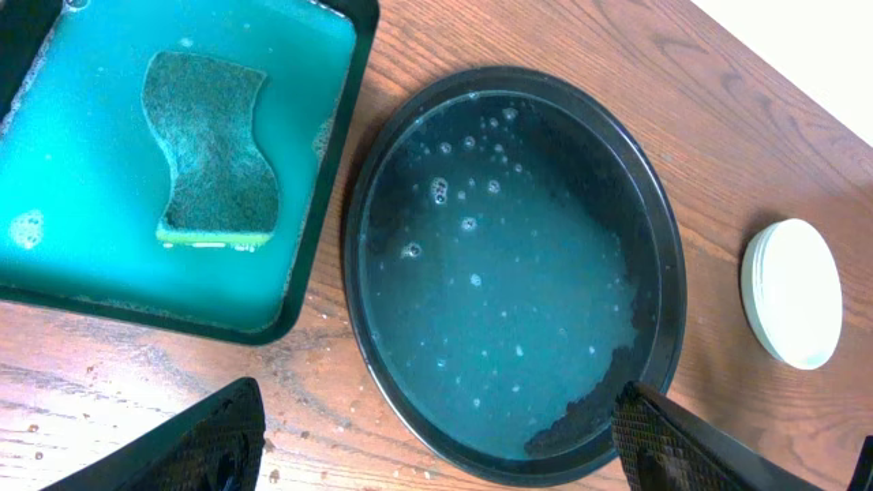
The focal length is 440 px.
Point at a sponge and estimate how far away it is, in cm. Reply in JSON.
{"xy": [212, 150], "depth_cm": 27.1}
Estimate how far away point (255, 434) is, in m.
0.09
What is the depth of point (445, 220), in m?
0.36
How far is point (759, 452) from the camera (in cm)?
50.4
